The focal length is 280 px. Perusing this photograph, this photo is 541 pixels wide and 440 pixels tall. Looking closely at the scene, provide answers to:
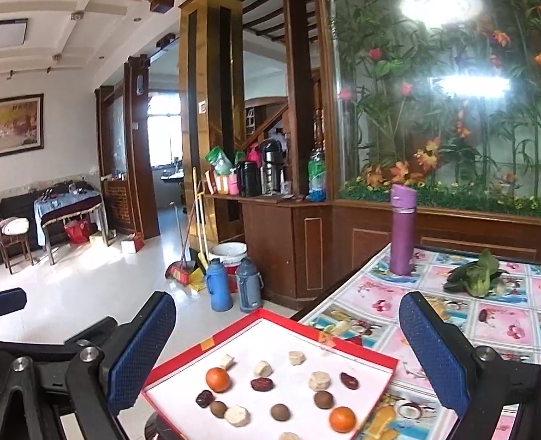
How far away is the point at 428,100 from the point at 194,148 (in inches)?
70.07

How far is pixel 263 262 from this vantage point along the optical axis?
1.91 meters

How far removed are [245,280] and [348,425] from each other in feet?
5.12

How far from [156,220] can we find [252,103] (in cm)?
337.5

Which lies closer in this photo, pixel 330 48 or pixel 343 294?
pixel 343 294

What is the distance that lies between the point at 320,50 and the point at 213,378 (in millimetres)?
1709

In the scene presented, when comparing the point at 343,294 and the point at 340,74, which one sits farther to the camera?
the point at 340,74

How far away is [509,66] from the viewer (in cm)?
88.0

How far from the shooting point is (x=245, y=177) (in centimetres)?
185.0

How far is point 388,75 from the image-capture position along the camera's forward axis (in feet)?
4.33

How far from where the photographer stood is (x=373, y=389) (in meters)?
0.31

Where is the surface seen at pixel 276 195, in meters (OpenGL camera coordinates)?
(0.039, 0.155, -1.845)

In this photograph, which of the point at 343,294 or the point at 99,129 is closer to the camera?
the point at 343,294

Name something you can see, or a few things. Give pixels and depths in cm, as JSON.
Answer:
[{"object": "green leafy vegetable", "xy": [477, 272], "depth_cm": 46.8}, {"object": "red-rimmed white tray", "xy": [216, 344], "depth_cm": 41.8}, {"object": "purple bottle", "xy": [402, 231], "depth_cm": 62.5}]

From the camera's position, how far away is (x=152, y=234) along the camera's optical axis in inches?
143.88

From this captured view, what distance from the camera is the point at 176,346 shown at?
1.48m

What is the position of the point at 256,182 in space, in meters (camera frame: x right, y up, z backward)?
(-0.098, 0.255, -1.913)

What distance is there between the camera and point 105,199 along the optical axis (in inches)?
158.96
